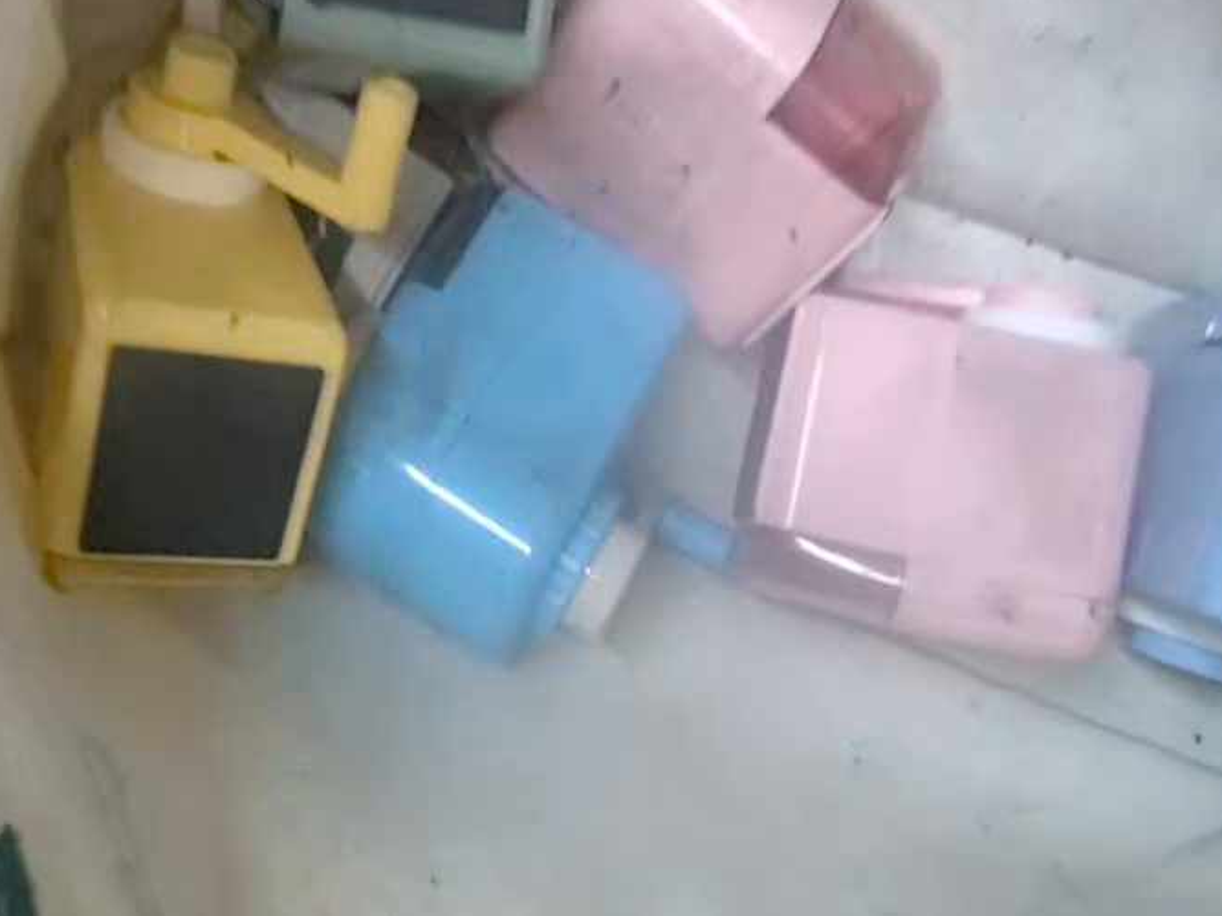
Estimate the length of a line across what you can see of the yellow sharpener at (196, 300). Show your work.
True span ~ 9.0 cm
Opposite edges: (123, 581), (248, 105)
Span in the image = sqrt((248 - 123)**2 + (581 - 105)**2) = 492 px
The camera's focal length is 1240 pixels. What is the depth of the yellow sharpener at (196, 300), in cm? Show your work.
Distance from the camera = focal length * true span / span in the image = 1240 * 9.0 / 492 = 22.7 cm
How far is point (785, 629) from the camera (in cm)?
30.0
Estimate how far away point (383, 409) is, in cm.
26.0
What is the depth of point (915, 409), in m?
0.263
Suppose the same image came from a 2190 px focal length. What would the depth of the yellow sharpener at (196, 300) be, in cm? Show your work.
Distance from the camera = focal length * true span / span in the image = 2190 * 9.0 / 492 = 40.1 cm
